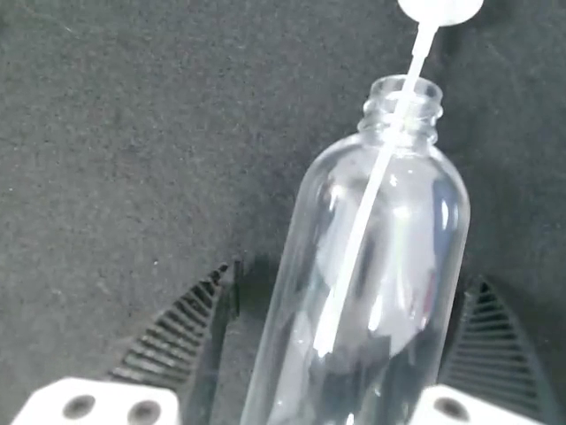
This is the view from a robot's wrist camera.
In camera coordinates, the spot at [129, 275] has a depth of 5 in.
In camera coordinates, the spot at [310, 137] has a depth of 5 in.
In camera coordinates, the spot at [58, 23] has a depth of 6 in.
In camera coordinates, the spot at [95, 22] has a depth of 6 in.
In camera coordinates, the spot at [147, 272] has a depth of 5 in.
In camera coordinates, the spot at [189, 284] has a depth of 5 in.
